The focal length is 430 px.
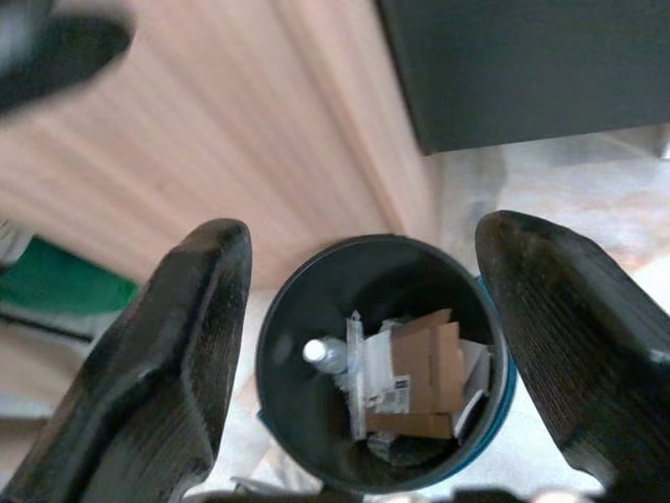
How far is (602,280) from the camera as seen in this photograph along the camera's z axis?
0.208 feet

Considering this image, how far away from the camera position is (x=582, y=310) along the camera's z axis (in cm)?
6.3

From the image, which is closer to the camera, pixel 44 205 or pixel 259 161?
pixel 259 161

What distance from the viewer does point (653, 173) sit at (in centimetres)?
78.2

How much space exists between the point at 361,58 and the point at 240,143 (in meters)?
0.12

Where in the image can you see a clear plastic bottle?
(319, 354)

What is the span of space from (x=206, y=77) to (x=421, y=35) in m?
0.22

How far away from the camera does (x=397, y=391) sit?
0.58m

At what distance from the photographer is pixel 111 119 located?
13.74 inches

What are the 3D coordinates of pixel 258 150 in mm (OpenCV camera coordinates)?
(-66, -84, 367)

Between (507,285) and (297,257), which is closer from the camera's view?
(507,285)

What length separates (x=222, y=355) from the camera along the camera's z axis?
74 mm

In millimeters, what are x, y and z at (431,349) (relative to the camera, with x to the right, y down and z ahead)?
(125, 131, 541)

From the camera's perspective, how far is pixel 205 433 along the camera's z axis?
0.07 meters

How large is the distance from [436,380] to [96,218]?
46.5 centimetres

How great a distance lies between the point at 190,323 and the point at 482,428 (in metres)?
0.44

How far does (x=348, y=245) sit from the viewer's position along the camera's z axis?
499 mm

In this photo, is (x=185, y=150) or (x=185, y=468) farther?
(x=185, y=150)
